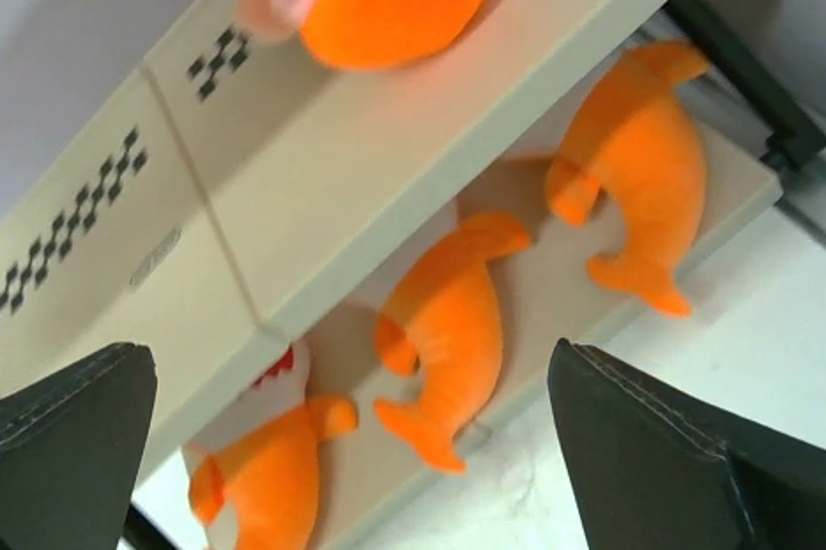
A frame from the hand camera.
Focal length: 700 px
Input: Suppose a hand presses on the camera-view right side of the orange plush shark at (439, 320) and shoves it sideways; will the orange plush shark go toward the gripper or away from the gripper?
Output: toward the gripper
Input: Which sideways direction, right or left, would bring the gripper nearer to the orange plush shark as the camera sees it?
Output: right
